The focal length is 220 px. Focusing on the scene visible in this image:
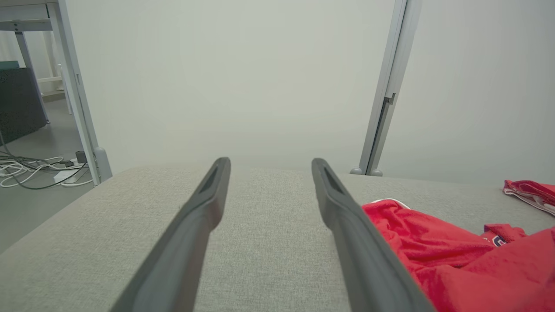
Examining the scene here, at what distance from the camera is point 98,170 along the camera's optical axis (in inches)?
35.64

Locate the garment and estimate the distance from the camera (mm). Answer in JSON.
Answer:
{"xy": [457, 256], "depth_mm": 226}

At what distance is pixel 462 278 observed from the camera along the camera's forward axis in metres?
0.19

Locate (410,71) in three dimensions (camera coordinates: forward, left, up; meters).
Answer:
(0.616, -0.391, 0.248)

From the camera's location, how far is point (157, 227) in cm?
29.0

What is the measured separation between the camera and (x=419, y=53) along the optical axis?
59.3 cm

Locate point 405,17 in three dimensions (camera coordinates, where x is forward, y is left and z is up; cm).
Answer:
(56.5, -35.1, 38.2)

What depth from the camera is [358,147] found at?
729 millimetres

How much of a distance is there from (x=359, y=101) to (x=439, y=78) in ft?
0.78

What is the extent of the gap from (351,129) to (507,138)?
0.51 metres

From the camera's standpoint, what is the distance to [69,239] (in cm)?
26.9

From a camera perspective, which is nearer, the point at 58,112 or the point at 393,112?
the point at 393,112

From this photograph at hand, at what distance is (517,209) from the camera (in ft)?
1.17

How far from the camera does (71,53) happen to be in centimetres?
67.8

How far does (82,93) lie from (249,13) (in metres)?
0.66

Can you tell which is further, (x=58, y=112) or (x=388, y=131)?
(x=58, y=112)

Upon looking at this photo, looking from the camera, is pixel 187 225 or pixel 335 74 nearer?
pixel 187 225

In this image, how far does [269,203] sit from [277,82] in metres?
0.44
